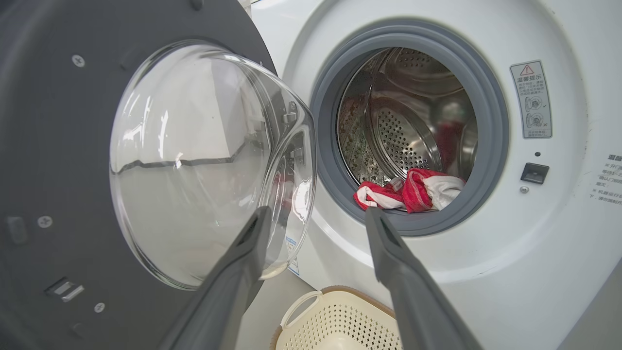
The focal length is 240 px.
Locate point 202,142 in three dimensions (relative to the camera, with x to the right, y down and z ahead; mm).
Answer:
(-109, -53, 237)

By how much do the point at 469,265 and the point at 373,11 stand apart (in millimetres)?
405

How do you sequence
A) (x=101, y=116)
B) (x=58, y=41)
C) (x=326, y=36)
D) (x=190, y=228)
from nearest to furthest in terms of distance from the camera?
(x=58, y=41)
(x=101, y=116)
(x=190, y=228)
(x=326, y=36)

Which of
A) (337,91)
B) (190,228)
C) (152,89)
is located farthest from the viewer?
(337,91)

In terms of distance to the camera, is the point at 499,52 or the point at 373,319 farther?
the point at 373,319

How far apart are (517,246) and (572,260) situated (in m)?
0.055

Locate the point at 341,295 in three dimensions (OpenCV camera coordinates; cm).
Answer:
(7.2, 23.8, 56.0)

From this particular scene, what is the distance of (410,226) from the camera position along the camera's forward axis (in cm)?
41.4

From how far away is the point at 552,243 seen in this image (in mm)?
265

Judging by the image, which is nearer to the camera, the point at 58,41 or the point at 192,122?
the point at 58,41

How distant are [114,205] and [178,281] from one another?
10.7cm

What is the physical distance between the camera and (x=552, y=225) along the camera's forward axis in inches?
10.27

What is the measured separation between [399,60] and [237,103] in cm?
60.3

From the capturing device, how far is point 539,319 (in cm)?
30.2

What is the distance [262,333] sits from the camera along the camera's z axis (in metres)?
0.626

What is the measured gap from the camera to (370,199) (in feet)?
1.660

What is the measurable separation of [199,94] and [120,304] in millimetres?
202

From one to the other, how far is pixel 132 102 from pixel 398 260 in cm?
22.7

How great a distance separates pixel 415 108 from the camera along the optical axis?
2.297ft

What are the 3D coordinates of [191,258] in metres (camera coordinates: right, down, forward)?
(-0.126, 0.067, 0.249)

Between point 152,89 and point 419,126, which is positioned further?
point 419,126

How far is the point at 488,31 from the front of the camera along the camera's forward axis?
0.253 m

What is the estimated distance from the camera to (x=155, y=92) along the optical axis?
19.9 cm
